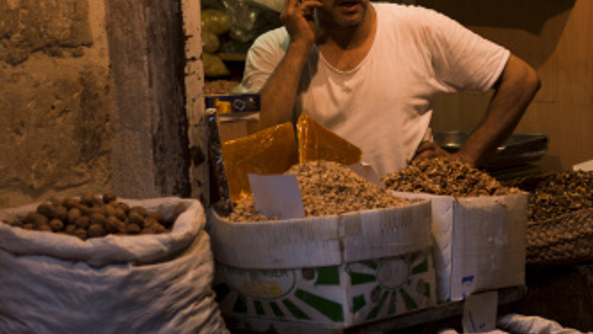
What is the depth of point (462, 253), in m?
2.93
